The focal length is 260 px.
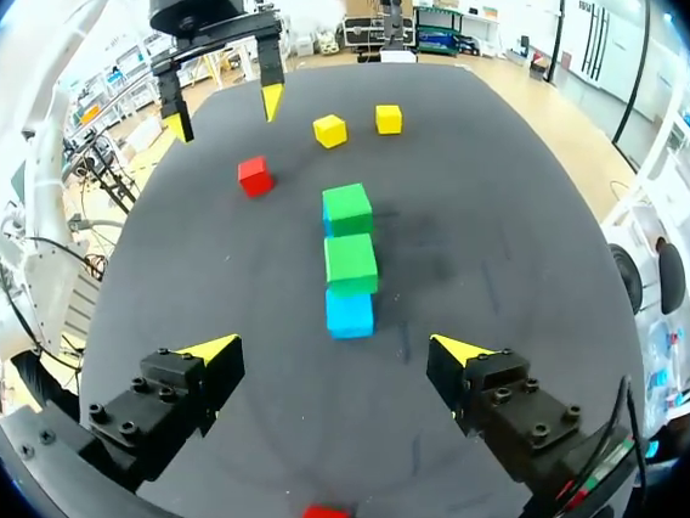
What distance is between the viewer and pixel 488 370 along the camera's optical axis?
0.208ft

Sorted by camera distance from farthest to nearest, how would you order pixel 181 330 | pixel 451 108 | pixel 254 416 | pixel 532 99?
pixel 532 99, pixel 451 108, pixel 181 330, pixel 254 416

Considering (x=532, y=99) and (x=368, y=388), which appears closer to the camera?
(x=368, y=388)

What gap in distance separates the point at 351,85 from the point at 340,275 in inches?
16.86

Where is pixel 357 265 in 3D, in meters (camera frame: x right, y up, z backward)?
(0.008, -0.004, -0.153)

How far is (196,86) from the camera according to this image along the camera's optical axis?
2.781 meters

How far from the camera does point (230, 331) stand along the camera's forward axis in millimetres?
198

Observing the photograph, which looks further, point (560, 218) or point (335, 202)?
point (560, 218)

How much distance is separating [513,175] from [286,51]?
344.3cm

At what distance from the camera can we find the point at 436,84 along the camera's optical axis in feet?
1.315

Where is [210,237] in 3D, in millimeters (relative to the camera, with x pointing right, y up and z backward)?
(-145, 22, -251)

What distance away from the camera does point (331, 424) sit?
15.5 cm

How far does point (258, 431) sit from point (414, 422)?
0.115 m

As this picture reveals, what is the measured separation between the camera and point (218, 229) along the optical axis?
25.6 centimetres

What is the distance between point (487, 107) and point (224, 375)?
511 mm

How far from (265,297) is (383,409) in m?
0.131

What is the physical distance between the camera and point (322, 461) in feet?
0.462

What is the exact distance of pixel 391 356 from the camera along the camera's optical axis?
0.177m

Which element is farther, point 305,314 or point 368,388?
point 305,314

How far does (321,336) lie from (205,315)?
11.0 cm

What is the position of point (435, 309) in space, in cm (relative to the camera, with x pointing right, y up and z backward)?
(7.1, -4.0, -19.2)

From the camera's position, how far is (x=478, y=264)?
8.15 inches

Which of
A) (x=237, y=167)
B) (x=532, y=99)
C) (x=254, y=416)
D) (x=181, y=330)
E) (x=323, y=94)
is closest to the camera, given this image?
(x=254, y=416)
